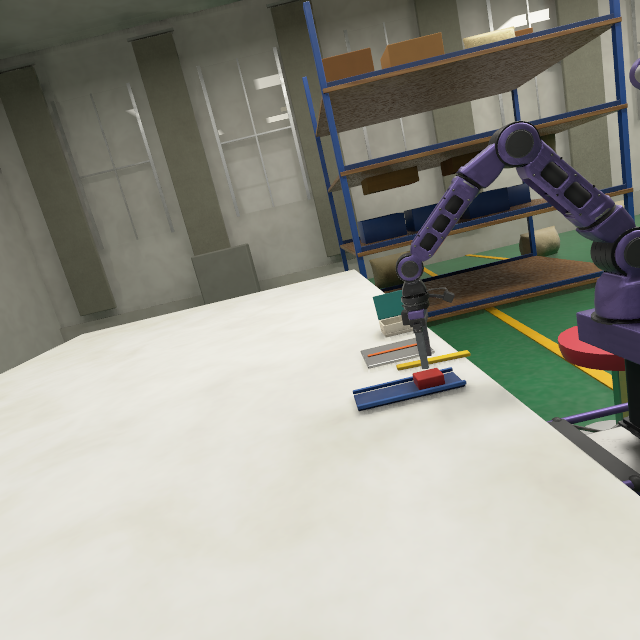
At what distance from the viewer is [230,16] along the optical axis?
7338 mm

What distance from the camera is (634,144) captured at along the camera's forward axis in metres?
8.077

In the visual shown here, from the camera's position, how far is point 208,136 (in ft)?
25.351

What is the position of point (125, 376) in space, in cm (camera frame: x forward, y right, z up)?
(201.2, -91.3, -26.5)

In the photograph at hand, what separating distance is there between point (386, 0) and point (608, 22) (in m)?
4.788

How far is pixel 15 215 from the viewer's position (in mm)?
7795

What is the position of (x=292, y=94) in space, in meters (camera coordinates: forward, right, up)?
(7.438, -0.477, 3.915)

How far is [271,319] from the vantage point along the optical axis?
8.300ft

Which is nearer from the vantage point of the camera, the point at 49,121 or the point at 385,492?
the point at 385,492

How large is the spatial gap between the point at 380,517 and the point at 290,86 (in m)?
8.026

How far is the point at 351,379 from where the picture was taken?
1.313 metres

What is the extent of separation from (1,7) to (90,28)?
1.306 metres

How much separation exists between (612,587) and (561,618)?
0.077 m

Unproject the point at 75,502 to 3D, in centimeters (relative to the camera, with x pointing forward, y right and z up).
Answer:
(97.6, -55.7, -41.6)

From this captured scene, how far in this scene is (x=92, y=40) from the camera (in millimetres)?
7325

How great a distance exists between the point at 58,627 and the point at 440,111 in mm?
8495

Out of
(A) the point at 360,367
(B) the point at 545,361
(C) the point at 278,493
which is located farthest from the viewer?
(B) the point at 545,361

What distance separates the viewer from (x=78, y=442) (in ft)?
4.373

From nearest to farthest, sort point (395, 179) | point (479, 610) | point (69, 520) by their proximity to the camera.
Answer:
point (479, 610) → point (69, 520) → point (395, 179)

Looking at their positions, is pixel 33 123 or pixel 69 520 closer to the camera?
pixel 69 520

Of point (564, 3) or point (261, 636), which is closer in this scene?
point (261, 636)

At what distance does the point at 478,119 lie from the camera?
25.798ft

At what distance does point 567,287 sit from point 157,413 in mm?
4247
